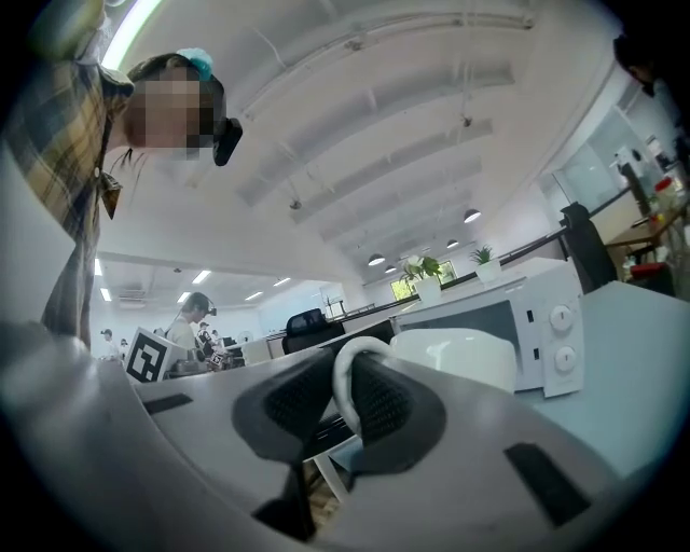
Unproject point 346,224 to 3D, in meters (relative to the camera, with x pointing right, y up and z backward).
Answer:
(0.030, 1.385, -4.638)

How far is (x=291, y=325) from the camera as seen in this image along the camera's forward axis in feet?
4.013

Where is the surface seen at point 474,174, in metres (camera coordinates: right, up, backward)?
(3.535, 2.681, -3.336)

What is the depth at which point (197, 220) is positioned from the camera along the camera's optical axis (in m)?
1.947

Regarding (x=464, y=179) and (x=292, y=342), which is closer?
(x=292, y=342)

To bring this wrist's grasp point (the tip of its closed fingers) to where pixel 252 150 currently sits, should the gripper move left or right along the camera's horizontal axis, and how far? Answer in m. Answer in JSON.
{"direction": "left", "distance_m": 1.386}

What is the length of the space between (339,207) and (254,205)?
2003 mm

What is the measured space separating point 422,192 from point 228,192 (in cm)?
449.9

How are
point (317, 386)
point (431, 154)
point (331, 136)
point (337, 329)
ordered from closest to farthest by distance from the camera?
point (317, 386) → point (337, 329) → point (331, 136) → point (431, 154)

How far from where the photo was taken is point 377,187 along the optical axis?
3600mm

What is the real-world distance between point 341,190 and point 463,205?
4.077m

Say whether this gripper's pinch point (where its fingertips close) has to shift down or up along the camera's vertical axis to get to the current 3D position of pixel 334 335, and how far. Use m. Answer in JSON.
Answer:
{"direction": "down", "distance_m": 0.425}

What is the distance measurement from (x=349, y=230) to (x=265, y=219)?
2.471m

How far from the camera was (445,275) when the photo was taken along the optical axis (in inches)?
212.87

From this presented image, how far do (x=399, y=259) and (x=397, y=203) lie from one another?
2434mm

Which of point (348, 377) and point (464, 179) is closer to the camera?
point (348, 377)

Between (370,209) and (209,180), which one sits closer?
(209,180)

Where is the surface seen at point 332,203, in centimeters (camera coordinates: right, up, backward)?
(-31.2, 165.6, -372.0)

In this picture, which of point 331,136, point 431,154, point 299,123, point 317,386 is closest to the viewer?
point 317,386

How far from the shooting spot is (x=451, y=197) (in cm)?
410.6

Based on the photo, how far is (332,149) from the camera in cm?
242.3

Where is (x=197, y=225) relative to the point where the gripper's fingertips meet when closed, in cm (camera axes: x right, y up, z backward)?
(-227.6, 76.7, -183.9)

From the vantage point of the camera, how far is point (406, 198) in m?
4.022

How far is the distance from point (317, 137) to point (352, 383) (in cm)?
301.7

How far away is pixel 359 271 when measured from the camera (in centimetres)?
603.9

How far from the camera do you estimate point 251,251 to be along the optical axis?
9.294ft

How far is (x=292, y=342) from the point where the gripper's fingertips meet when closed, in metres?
1.284
